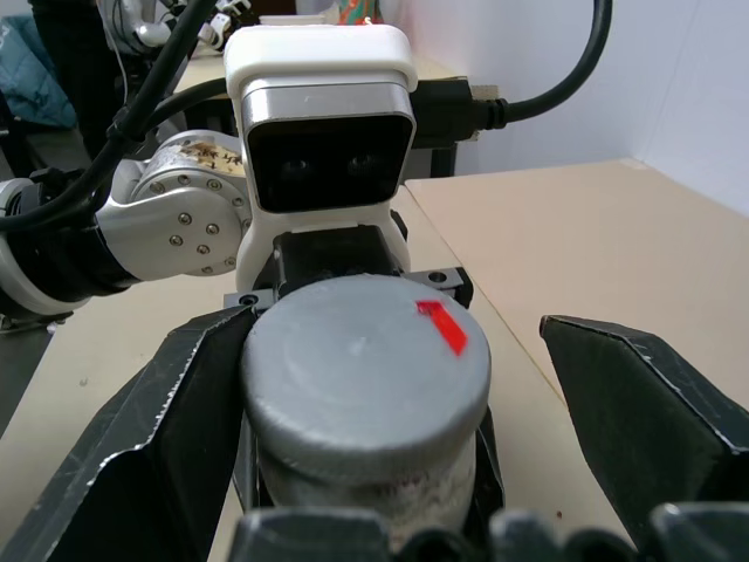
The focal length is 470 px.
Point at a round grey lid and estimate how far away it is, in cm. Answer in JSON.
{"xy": [362, 357], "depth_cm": 8.3}
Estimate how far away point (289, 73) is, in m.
0.103
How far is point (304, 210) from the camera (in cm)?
13.3
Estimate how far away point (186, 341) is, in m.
0.073
